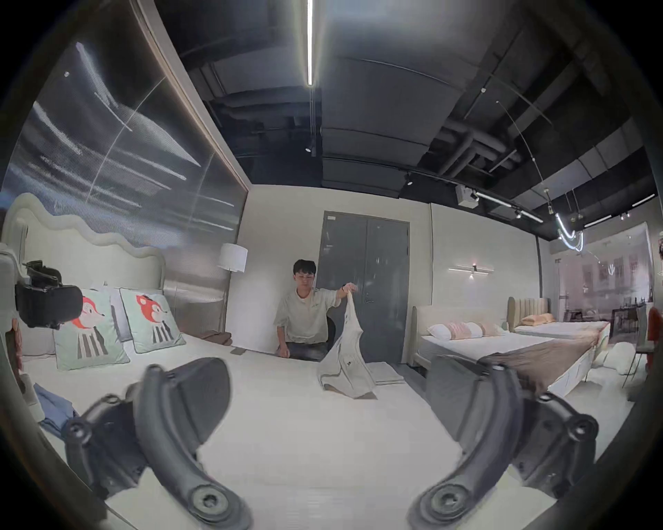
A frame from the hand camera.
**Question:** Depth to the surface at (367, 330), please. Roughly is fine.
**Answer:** 2.8 metres

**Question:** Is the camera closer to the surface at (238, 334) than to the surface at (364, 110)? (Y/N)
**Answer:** N

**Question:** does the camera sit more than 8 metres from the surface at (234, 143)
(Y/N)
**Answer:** N

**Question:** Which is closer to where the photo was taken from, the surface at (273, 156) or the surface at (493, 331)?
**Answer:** the surface at (493, 331)

